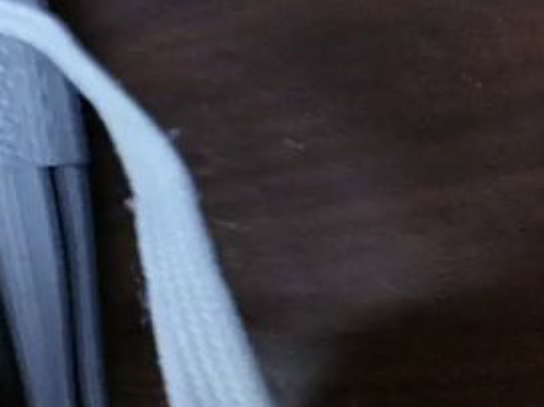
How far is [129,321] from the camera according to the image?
13.0cm

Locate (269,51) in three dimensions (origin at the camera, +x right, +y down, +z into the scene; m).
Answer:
(0.000, -0.026, 0.113)

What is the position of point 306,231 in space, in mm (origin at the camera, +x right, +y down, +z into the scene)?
(6, 5, 111)

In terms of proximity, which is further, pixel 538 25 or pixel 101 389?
pixel 101 389

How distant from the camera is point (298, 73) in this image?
11.1cm

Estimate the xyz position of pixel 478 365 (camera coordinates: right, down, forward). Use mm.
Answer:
(30, 25, 96)

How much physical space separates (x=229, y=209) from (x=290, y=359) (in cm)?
2.8

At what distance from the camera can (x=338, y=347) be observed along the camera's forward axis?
10.8 cm

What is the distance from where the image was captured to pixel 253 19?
11.5 cm

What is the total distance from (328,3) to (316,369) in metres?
0.060

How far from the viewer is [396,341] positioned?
0.337 feet

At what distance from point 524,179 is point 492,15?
2.5 cm

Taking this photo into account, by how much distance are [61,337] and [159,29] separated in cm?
6.1

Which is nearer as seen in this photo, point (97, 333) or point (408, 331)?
point (408, 331)

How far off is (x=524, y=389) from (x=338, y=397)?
30 mm

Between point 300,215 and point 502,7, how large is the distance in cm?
4.6

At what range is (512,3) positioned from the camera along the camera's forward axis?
0.303 ft

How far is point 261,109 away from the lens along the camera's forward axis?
11.4cm

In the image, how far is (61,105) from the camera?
0.119 meters

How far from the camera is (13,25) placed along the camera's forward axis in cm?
10.9
